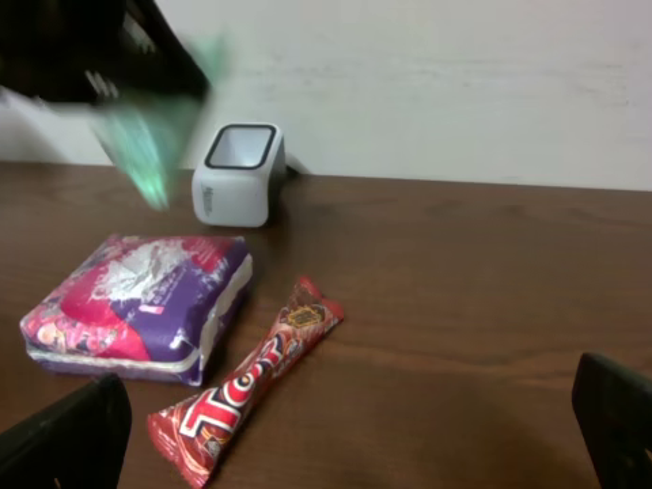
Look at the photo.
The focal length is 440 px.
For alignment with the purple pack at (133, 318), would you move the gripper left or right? left
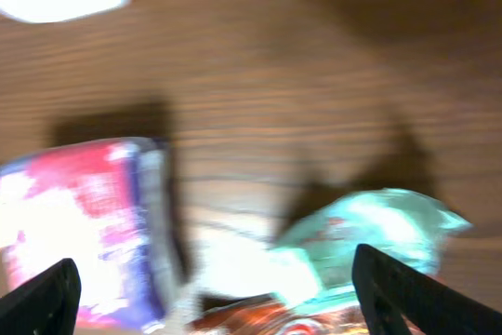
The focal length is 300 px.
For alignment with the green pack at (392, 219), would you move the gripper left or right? right
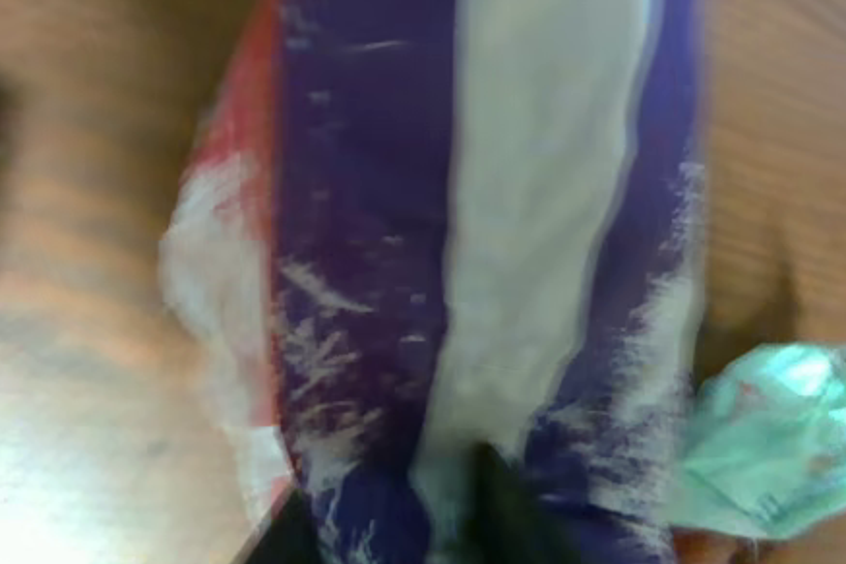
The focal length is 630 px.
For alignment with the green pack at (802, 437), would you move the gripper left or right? right
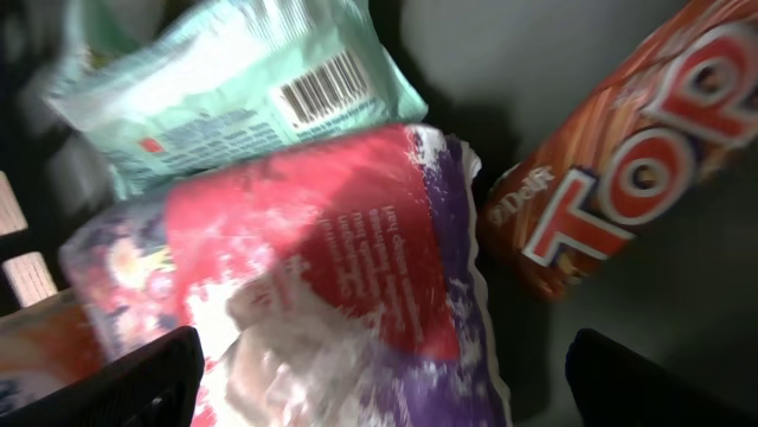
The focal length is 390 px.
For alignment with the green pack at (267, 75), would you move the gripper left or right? left
